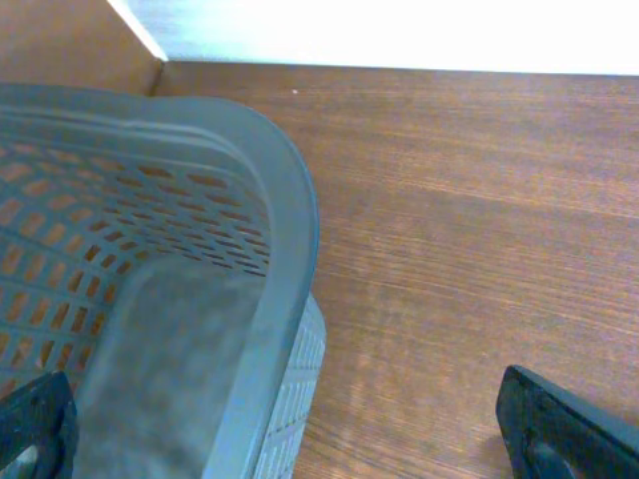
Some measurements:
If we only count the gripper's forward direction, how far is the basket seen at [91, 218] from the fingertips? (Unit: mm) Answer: Roughly 280 mm
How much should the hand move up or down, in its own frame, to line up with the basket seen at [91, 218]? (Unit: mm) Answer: Down: 78 mm
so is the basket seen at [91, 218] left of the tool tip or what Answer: Yes
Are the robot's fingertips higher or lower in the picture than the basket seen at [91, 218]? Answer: Lower
